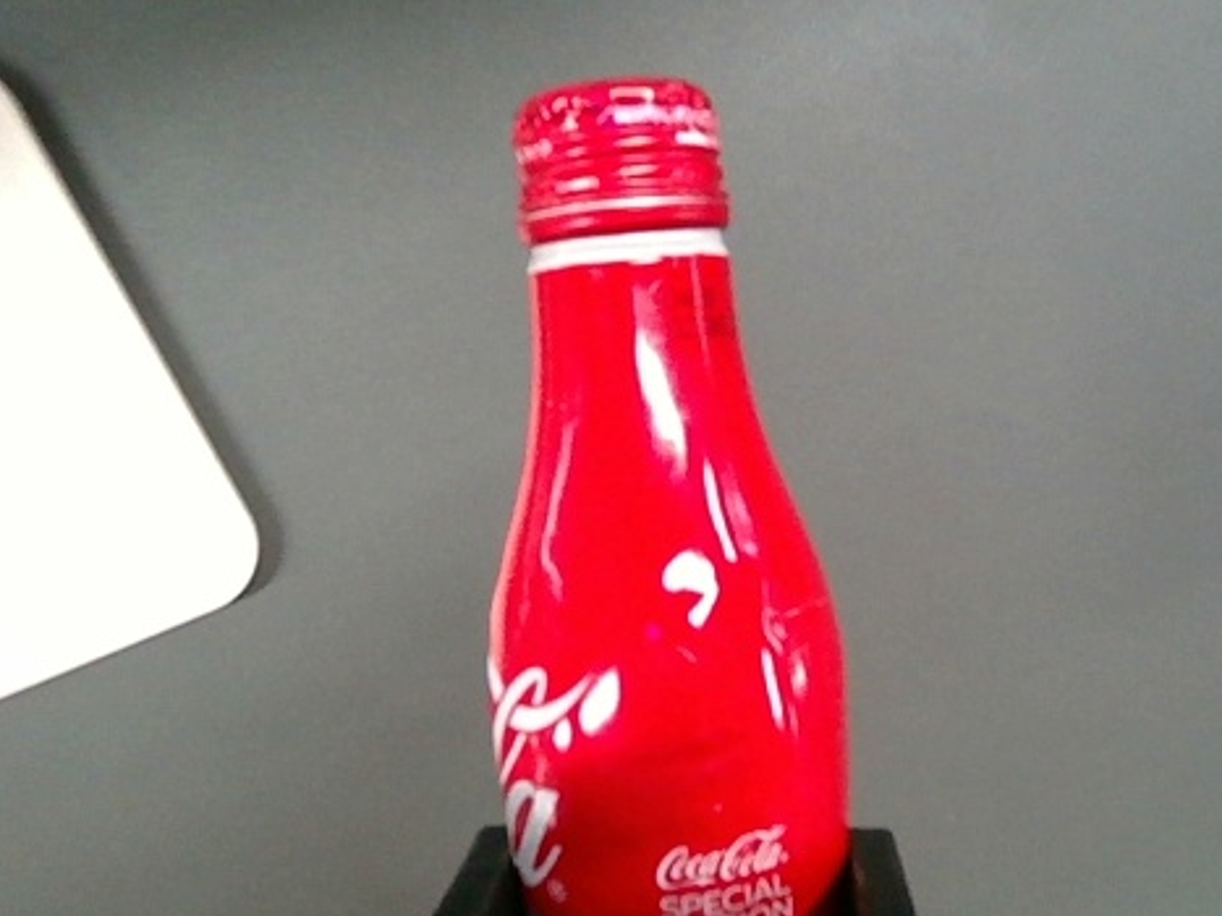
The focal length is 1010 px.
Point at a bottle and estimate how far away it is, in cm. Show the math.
Position in the image: (663, 668)
Endpoints: (491, 628), (833, 613)
Span in pixels = √((833 - 491)² + (628 - 613)²) = 342 px
Actual span ≈ 4.6 cm
Distance from the camera = focal length · actual span / span in pixels = 1010 · 4.6 / 342 = 13.6 cm
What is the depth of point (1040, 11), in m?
0.469
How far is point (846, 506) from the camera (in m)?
0.522
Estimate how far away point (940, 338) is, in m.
0.504
